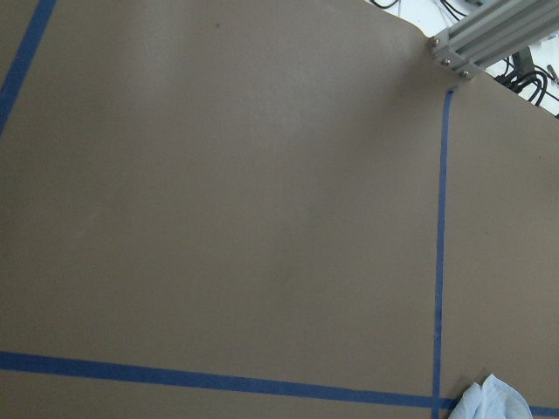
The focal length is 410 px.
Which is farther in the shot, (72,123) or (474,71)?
(474,71)

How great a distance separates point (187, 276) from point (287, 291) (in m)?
0.083

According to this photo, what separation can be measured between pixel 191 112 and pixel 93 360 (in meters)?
0.190

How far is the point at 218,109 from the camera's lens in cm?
33.1

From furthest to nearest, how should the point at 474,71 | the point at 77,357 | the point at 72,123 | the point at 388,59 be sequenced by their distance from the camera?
1. the point at 474,71
2. the point at 388,59
3. the point at 72,123
4. the point at 77,357

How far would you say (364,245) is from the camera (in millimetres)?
373

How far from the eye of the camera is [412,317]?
15.07 inches

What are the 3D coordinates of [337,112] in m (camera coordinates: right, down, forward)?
(0.055, -0.096, 0.389)

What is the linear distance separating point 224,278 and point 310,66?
0.706ft

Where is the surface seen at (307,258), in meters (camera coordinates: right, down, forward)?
(0.023, 0.040, 0.342)

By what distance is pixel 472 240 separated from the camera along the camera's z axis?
445 mm

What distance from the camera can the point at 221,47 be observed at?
343 mm

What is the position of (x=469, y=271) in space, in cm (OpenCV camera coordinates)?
(20.2, 6.4, 43.3)

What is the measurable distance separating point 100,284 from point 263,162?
155mm

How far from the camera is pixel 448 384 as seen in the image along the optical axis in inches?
15.21

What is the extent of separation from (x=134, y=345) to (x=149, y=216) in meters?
0.087

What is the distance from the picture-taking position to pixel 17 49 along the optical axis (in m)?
0.269

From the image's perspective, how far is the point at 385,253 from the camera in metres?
0.383

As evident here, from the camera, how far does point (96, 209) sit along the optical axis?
27.3cm

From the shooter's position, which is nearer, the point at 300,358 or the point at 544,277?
the point at 300,358

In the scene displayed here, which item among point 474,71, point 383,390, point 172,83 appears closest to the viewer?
point 172,83

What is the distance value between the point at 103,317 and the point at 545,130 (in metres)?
0.591

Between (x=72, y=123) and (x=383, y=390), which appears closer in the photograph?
(x=72, y=123)
